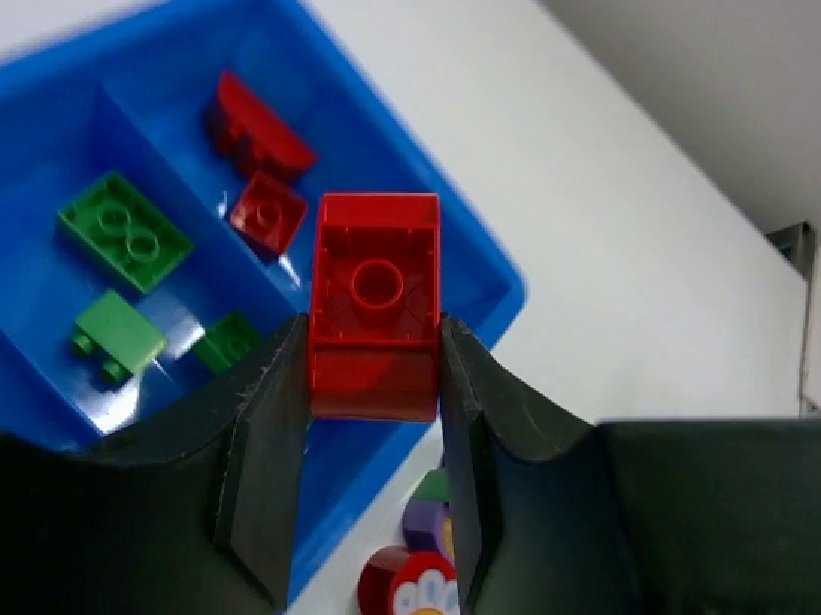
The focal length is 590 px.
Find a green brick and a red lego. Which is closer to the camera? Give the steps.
Green brick: at (112, 220), depth ~ 25.5 cm
Red lego: at (373, 308), depth ~ 14.1 cm
Depths: 14.1 < 25.5
Answer: red lego
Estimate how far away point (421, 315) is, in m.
0.147
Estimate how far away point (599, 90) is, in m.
0.519
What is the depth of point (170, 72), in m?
0.265
